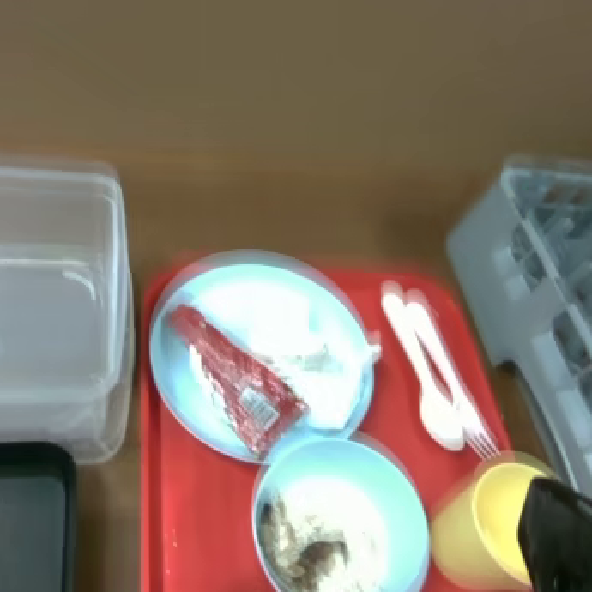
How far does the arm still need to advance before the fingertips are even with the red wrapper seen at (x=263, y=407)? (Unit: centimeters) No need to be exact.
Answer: 27 cm more.
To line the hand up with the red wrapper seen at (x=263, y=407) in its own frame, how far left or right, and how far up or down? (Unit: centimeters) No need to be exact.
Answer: The gripper should go 1 cm right and 18 cm down.
